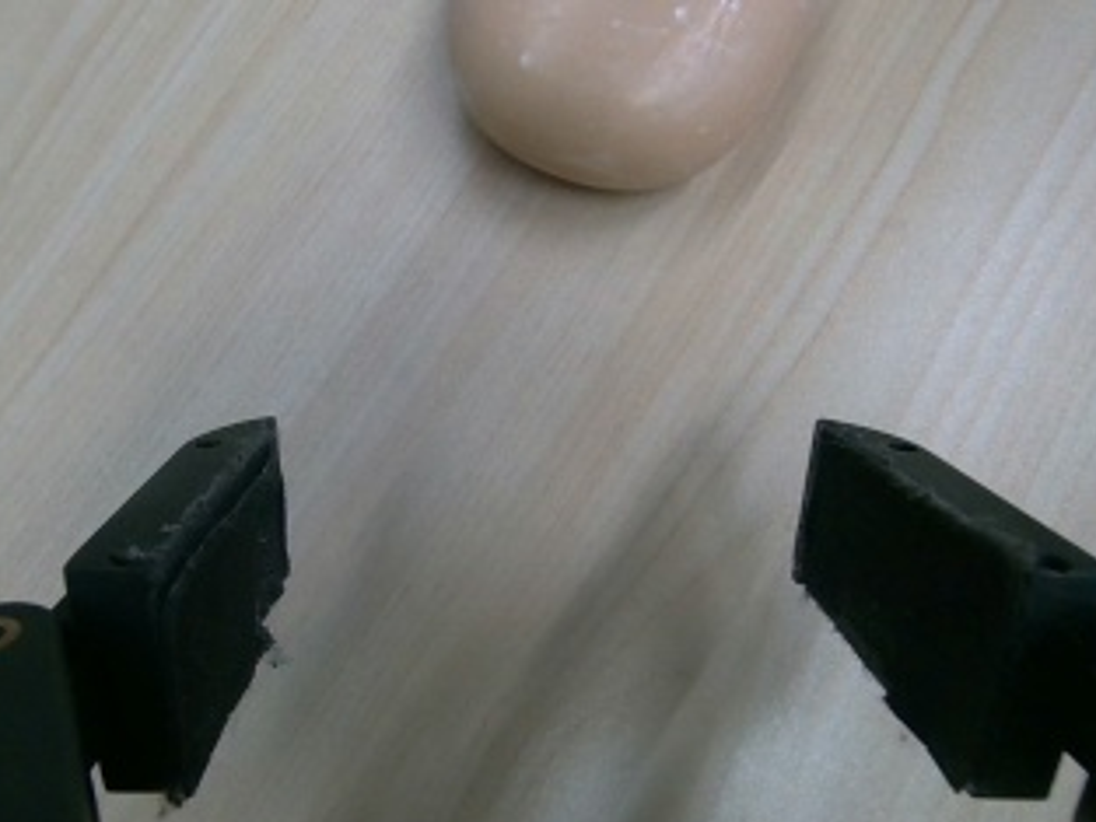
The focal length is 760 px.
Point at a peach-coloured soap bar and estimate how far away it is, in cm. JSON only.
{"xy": [618, 89], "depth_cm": 11.2}
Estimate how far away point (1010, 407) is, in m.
0.126
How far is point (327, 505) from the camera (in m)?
0.128
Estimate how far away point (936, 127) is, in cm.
13.4
